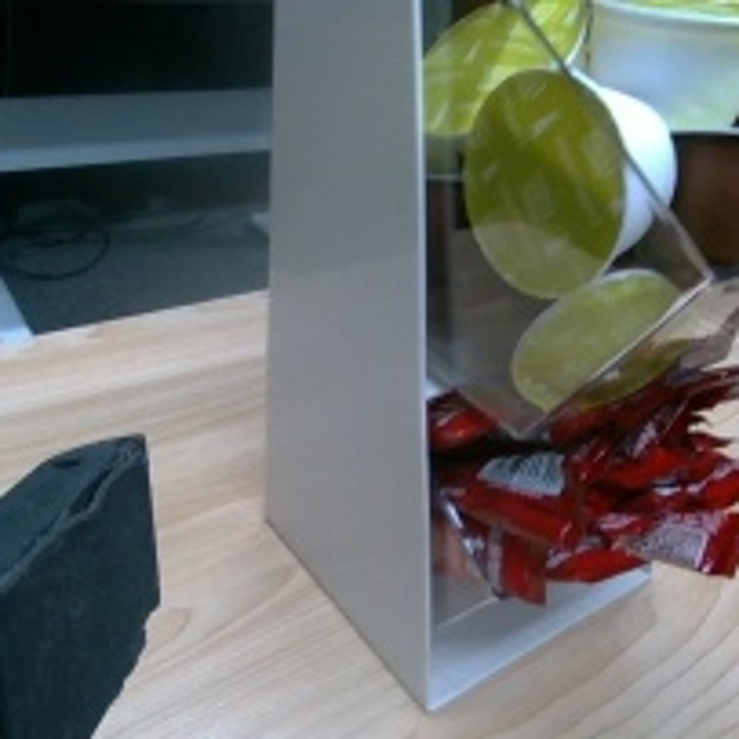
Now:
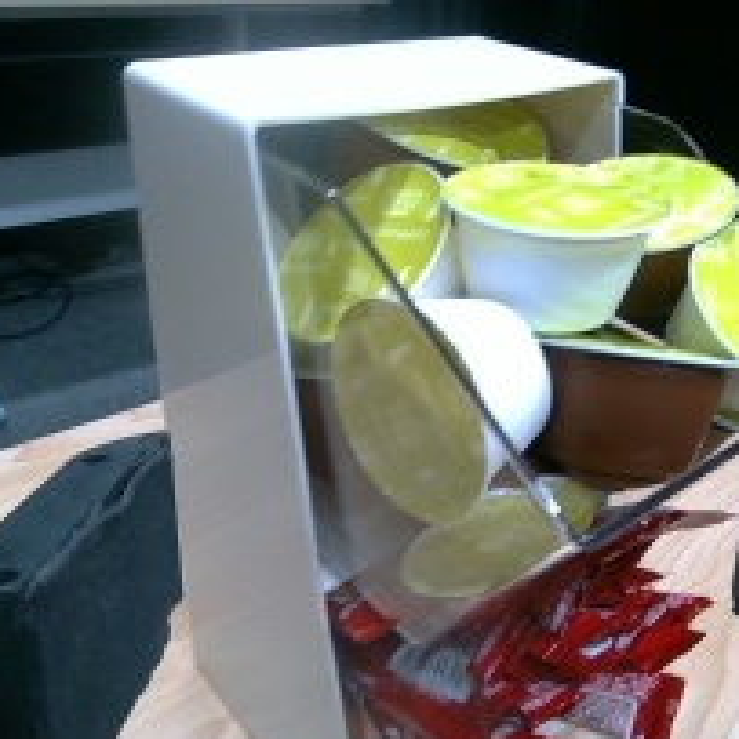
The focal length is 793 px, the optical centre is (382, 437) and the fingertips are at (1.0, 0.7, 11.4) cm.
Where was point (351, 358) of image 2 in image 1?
[489, 141]
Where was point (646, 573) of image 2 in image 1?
[712, 438]
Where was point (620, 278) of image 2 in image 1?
out of view
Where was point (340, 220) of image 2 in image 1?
[495, 2]
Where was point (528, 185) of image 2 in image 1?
out of view
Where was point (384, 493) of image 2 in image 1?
[504, 279]
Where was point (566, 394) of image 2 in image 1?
[688, 181]
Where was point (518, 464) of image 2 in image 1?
[659, 205]
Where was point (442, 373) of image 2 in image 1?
[588, 131]
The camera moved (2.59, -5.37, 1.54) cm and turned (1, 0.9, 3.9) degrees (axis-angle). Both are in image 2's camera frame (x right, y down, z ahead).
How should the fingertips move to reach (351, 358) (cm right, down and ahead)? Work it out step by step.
Match in image 1: (489, 141)
Lens distortion: small
With the camera's turn undone = (489, 141) rotated by (-1, -0.9, -3.9) degrees = (456, 151)
Parallax in y = 151 - 358 = -207 px
Pixels from centre = 151 - 437 = -286 px
Depth = (focal length * move down - pixels from centre * move ahead) / parallax = (793 * (-5.37) - (-286) * 1.54) / (-207) = (-4258.41 - (-440.44)) / (-207) = -3817.97 / (-207) = 18.4 cm
Right of the camera = (x - centre x) * depth / focal length = (351 - 382) * 18.4 / 793 = -0.7 cm
Down from the camera = (y - centre y) * depth / focal length = (358 - 437) * 18.4 / 793 = -1.8 cm
Offset = (right, down, depth) - fingertips = (-0.7, -1.8, 18.4) - (1.0, 0.7, 11.4) = (-1.7, -2.5, 7.0) cm
Between the fingers? no
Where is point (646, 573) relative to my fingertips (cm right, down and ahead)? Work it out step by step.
Match in image 1: (712, 438)
Lens distortion: small
With the camera's turn undone = (712, 438) rotated by (-1, -0.9, -3.9) degrees = (697, 430)
Parallax in y = 430 - 573 = -143 px
Pixels from centre = 430 - 437 = -7 px
Depth = (focal length * move down - pixels from centre * move ahead) / parallax = (793 * (-5.37) - (-7) * 1.54) / (-143) = (-4258.41 - (-10.78)) / (-143) = -4247.63 / (-143) = 29.7 cm
Right of the camera = (x - centre x) * depth / focal length = (646 - 382) * 29.7 / 793 = 9.9 cm
Down from the camera = (y - centre y) * depth / focal length = (573 - 437) * 29.7 / 793 = 5.1 cm
Offset = (right, down, depth) - fingertips = (9.9, 5.1, 29.7) - (1.0, 0.7, 11.4) = (8.9, 4.4, 18.3) cm
Between the fingers? no
